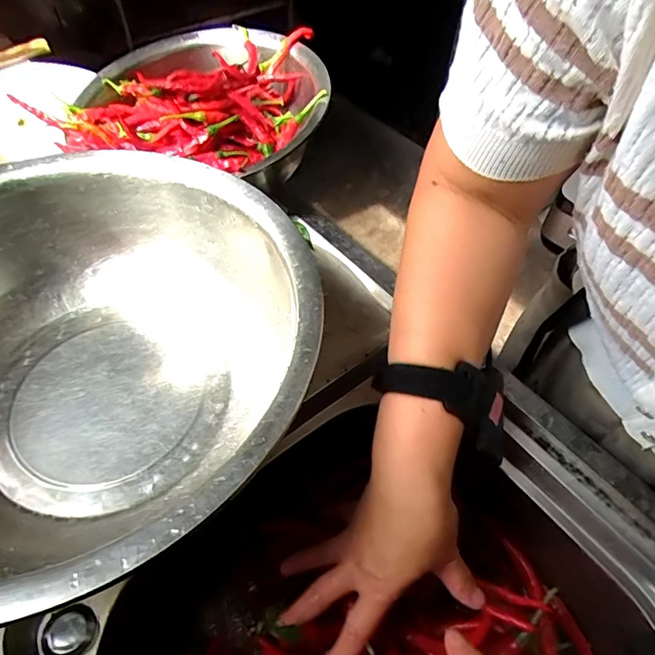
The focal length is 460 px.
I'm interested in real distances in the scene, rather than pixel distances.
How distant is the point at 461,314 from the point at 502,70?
0.138 metres

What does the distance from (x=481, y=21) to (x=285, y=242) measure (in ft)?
0.600

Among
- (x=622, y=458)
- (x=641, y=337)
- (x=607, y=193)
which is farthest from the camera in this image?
(x=622, y=458)

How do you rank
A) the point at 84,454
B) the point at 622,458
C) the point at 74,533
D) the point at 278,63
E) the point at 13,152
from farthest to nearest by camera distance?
the point at 13,152 > the point at 278,63 > the point at 622,458 > the point at 84,454 > the point at 74,533

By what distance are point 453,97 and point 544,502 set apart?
31.5 centimetres

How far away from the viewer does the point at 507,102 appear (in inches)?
9.25

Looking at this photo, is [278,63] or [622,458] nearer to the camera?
[622,458]

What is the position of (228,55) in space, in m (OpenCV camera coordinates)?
(-0.131, -0.362, 0.616)

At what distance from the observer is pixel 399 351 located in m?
0.316

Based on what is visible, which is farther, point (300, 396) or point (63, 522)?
point (63, 522)

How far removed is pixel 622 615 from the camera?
38.7cm

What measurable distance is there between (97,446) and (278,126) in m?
0.418

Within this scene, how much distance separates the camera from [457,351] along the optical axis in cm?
29.8

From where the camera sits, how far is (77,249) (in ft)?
1.436

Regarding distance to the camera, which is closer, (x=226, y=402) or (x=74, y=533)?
(x=74, y=533)

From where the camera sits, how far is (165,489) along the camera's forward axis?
34.6 cm

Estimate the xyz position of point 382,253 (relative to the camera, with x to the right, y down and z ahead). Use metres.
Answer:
(0.194, -0.262, 1.626)

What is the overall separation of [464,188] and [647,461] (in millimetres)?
287

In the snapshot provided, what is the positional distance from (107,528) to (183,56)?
1.903ft

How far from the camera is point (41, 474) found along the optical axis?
35.2cm

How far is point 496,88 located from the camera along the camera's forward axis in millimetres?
234

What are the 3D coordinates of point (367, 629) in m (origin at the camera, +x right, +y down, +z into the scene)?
(0.027, 0.203, 0.307)

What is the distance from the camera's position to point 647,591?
326mm
